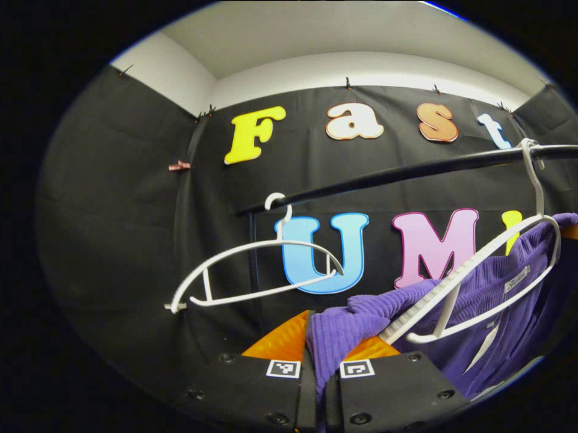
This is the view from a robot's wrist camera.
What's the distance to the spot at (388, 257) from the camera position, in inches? Somewhere near 21.4 inches.
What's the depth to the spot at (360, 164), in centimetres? The spot at (360, 164) sits about 62.5 centimetres away.
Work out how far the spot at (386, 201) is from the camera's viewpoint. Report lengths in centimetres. It's roughly 57.4 centimetres from the lens.
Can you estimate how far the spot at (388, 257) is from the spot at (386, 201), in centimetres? The distance is about 21.1 centimetres.
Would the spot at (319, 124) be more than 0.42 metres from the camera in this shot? yes
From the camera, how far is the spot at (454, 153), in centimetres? 50.7 centimetres.
